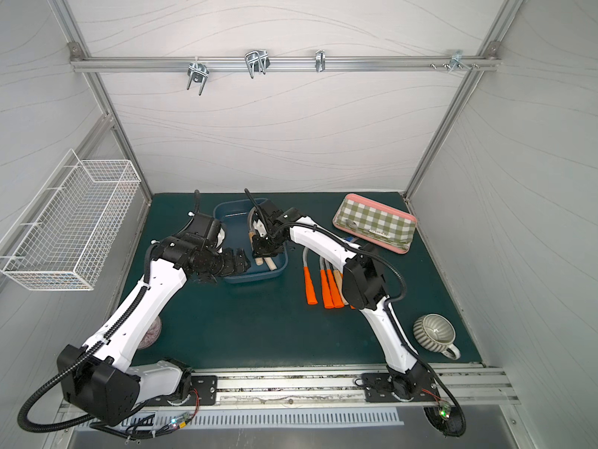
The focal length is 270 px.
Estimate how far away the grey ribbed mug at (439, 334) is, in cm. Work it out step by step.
Actual span ≈ 10.8 cm
Edges: (432, 350), (446, 317)
Span in the image = sqrt((446 - 432)^2 + (350 - 317)^2) = 36 px
Distance from the camera = focal length * actual span / span in the image = 270 * 10.8 / 36 = 81.0 cm
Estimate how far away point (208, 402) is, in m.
0.732
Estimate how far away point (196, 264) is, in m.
0.544
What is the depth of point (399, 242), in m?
1.062
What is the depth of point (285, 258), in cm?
94.6
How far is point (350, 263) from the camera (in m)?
0.585
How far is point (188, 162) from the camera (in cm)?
113.9
